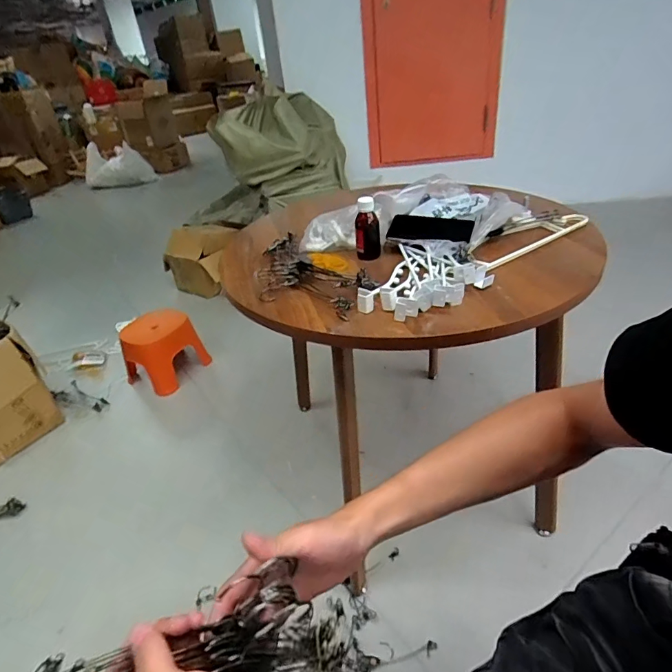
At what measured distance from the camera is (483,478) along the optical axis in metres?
0.423

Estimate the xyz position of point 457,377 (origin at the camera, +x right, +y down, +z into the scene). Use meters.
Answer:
(0.431, 0.148, 1.555)

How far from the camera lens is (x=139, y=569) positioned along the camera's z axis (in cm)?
110.1

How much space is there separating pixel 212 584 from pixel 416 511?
86.0 centimetres

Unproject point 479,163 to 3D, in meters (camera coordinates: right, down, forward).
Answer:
(0.797, -0.958, 2.437)

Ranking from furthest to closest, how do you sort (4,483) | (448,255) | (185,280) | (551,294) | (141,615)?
(185,280) > (4,483) > (141,615) > (448,255) > (551,294)

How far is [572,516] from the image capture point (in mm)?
1013

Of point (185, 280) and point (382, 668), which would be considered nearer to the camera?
point (382, 668)

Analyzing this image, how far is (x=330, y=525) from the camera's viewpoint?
0.384 metres

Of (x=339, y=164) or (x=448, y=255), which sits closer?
(x=448, y=255)

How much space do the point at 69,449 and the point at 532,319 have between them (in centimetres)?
153.0

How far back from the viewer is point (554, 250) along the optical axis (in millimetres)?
800

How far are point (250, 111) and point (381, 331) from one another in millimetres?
1607

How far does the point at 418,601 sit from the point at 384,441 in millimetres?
735

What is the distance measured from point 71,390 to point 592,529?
1.722 m

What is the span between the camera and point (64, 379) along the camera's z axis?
1.709m

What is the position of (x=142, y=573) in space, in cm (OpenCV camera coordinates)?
(-48.2, 59.2, 109.4)

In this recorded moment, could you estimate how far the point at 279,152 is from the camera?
1.784 m

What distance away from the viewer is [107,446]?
1.554m

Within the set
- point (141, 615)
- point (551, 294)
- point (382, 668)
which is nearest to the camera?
point (551, 294)

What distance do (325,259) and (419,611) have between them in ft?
2.538

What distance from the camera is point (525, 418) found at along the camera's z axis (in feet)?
1.412

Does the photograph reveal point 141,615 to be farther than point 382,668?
Yes
